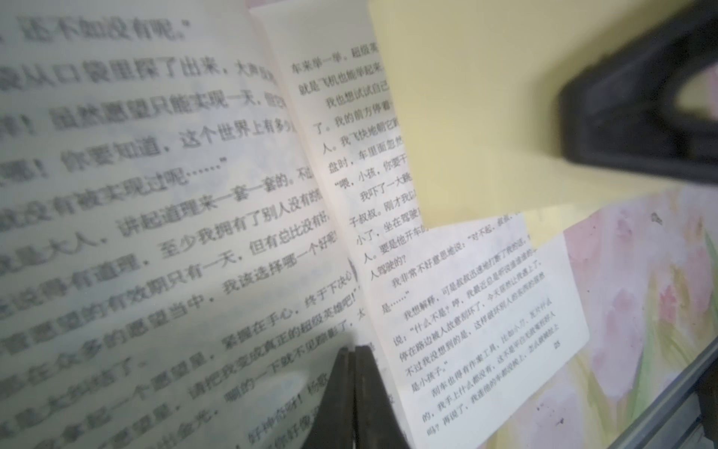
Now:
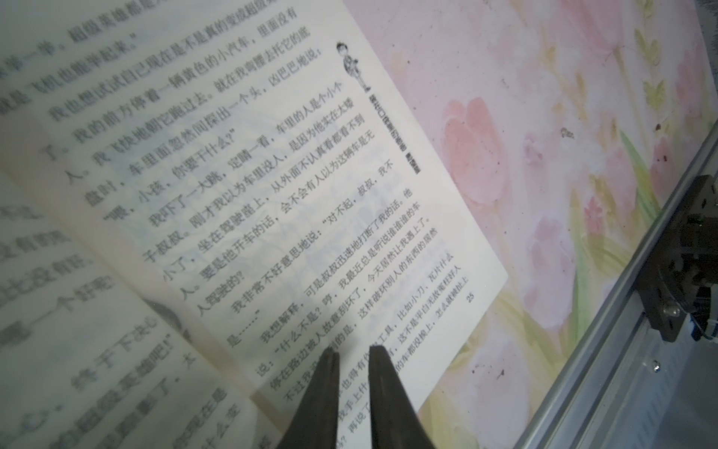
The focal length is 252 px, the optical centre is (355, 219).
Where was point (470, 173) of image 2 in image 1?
[570, 229]
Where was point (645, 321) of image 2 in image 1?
[699, 427]
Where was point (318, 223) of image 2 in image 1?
[461, 232]
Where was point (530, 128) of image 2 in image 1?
[626, 205]
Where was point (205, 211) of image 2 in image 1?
[394, 197]
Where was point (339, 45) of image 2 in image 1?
moved
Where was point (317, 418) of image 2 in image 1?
on the gripper
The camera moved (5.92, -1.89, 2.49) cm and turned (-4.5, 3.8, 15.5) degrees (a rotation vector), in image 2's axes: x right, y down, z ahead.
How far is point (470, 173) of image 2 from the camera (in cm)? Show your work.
Match in image 1: (570, 229)
Lens distortion: small
Corrected for the turn = (570, 229) rotated by (4.5, -3.8, -15.5) degrees = (537, 156)
Disparity in x = 537 - 470 = 67 px
Pixels from centre = 537 - 355 = 182 px
Depth = (focal length · move right - pixels from centre · move ahead) / disparity = (252 · 5.92 - 182 · 2.49) / 67 = (1491.84 - 453.18) / 67 = 1038.66 / 67 = 15.5 cm
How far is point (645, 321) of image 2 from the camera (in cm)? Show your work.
Match in image 1: (699, 427)
Lens distortion: small, but non-square pixels can throw off triangulation
Depth ≈ 23.0 cm
